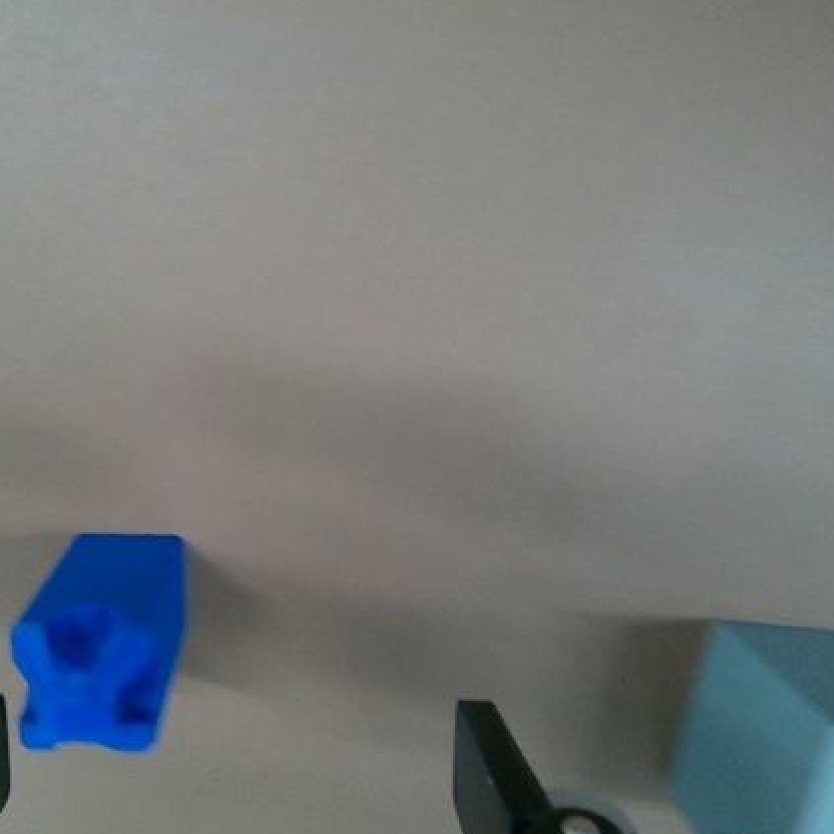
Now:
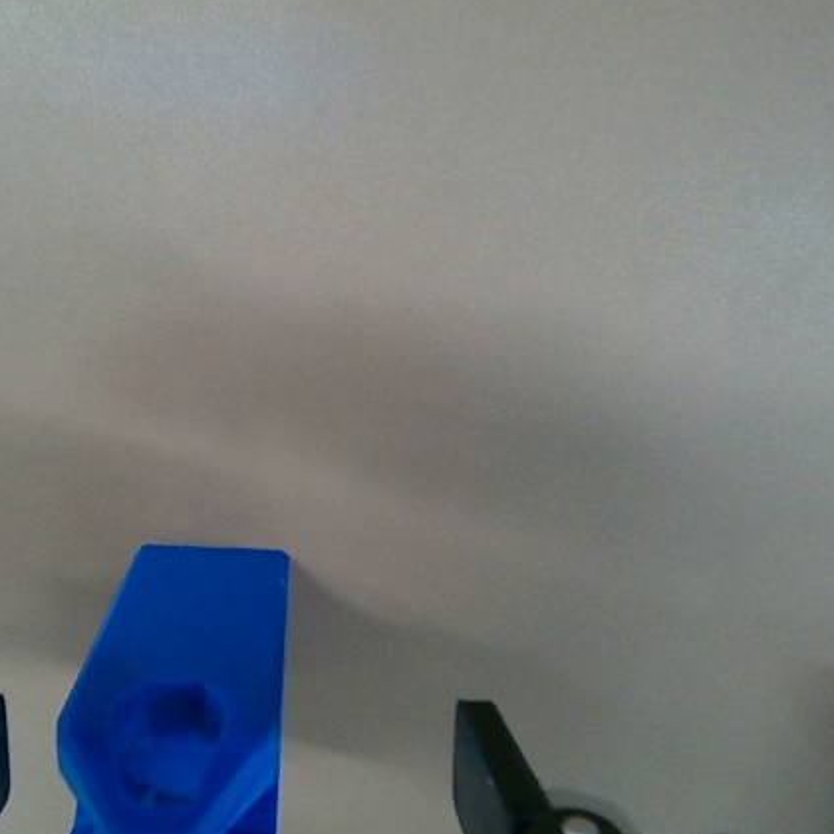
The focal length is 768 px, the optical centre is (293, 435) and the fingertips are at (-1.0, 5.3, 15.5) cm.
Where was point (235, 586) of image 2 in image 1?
[145, 562]
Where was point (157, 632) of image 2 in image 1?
[84, 583]
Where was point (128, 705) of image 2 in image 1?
[61, 621]
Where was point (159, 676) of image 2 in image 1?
[81, 606]
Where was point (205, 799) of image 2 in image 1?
[109, 672]
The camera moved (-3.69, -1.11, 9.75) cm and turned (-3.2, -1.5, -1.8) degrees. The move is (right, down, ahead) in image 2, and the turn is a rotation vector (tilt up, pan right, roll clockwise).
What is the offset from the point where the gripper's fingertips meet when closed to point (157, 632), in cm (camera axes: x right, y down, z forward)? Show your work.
In image 1: (84, 583)
Lens distortion: small
With the camera's turn undone = (84, 583) rotated by (3.2, 1.5, 1.8) degrees = (103, 532)
Parallax in y = 532 - 632 = -100 px
Pixels from centre = 532 - 435 = 97 px
Depth = (focal length * move down - pixels from centre * move ahead) / parallax = (768 * (-1.11) - 97 * 9.75) / (-100) = (-852.48 - 945.75) / (-100) = -1798.23 / (-100) = 18.0 cm
Right of the camera = (x - centre x) * depth / focal length = (157 - 293) * 18.0 / 768 = -3.2 cm
Down from the camera = (y - centre y) * depth / focal length = (632 - 435) * 18.0 / 768 = 4.6 cm
From the fingertips = (right, down, depth) - fingertips = (-3.2, 4.6, 18.0) - (-1.0, 5.3, 15.5) = (-2.2, -0.7, 2.5) cm
Between the fingers? no
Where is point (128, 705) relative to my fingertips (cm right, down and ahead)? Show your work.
In image 1: (61, 621)
Lens distortion: small
With the camera's turn undone = (61, 621) rotated by (3.2, 1.5, 1.8) degrees = (80, 568)
Parallax in y = 568 - 705 = -137 px
Pixels from centre = 568 - 435 = 133 px
Depth = (focal length * move down - pixels from centre * move ahead) / parallax = (768 * (-1.11) - 133 * 9.75) / (-137) = (-852.48 - 1296.75) / (-137) = -2149.23 / (-137) = 15.7 cm
Right of the camera = (x - centre x) * depth / focal length = (128 - 293) * 15.7 / 768 = -3.4 cm
Down from the camera = (y - centre y) * depth / focal length = (705 - 435) * 15.7 / 768 = 5.5 cm
From the fingertips = (right, down, depth) - fingertips = (-3.4, 5.5, 15.7) - (-1.0, 5.3, 15.5) = (-2.4, 0.2, 0.2) cm
Between the fingers? maybe
